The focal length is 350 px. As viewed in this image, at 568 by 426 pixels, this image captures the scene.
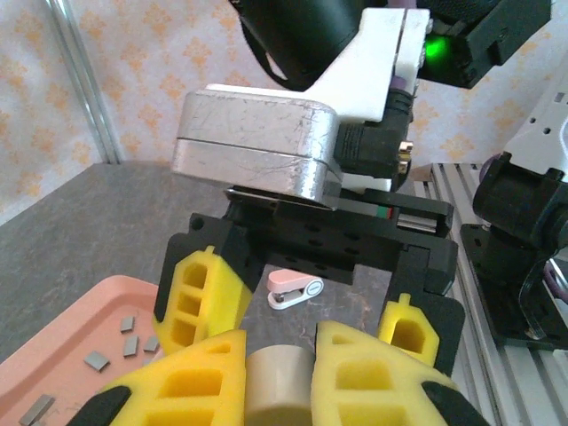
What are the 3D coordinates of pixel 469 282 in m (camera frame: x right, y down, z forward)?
(0.228, 0.083, 0.416)

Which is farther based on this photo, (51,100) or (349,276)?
(51,100)

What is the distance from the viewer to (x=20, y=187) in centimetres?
64.4

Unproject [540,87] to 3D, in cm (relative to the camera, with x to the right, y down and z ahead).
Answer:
(43.1, -20.8, 57.0)

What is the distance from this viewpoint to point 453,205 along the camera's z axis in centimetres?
56.2

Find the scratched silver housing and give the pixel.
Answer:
(258, 142)

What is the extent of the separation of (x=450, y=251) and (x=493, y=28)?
11.8 cm

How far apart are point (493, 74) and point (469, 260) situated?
0.339 meters

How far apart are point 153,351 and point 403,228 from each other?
321 mm

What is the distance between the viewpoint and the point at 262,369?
0.081 meters

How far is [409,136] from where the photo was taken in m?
0.669

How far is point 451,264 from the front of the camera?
12.1 cm

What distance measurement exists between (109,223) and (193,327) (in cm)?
51.3

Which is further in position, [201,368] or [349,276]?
[349,276]

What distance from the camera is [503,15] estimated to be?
16.3 centimetres

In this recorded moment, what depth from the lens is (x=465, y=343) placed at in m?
0.357

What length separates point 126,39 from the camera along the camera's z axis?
2.239ft

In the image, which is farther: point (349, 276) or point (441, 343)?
point (349, 276)
